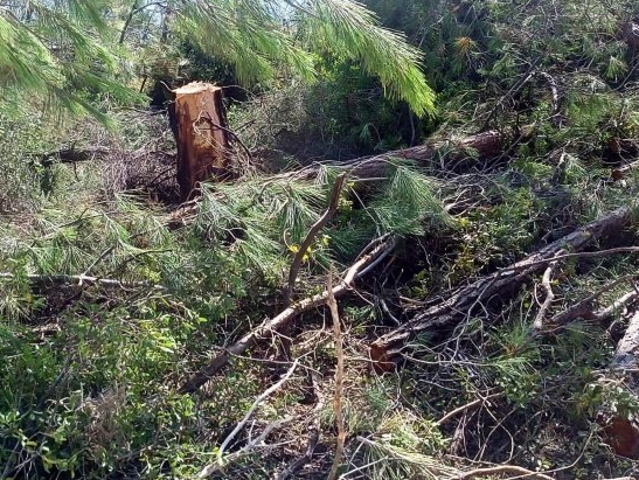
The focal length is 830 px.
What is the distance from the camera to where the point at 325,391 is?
11.5ft

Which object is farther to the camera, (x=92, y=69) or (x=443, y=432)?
(x=92, y=69)

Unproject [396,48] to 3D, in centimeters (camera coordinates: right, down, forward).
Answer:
(34, -85, 371)

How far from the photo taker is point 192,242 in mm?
3714

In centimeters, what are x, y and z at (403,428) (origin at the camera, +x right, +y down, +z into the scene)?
(32, 71, 316)

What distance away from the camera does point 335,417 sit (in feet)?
10.5

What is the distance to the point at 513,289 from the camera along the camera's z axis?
4.06m

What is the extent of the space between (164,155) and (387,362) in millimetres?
2712

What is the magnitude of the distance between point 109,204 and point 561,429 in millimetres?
2465

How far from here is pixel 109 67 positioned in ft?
13.7

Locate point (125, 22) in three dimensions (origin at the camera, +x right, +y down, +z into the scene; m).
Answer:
(-1.05, -1.18, 4.48)

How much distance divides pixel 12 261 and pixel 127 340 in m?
0.83

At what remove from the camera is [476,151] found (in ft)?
16.6

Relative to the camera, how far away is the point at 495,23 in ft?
17.9

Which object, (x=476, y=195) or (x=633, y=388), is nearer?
(x=633, y=388)

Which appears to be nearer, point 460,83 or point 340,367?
point 340,367

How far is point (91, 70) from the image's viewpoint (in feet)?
13.5

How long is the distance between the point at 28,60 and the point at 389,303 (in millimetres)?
1995

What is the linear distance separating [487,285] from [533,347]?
508mm

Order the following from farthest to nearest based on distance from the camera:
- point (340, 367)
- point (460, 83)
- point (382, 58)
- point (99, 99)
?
1. point (460, 83)
2. point (99, 99)
3. point (382, 58)
4. point (340, 367)

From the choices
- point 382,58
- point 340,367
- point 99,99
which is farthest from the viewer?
point 99,99

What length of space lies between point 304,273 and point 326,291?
1.64 ft

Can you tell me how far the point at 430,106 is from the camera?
4.16 metres
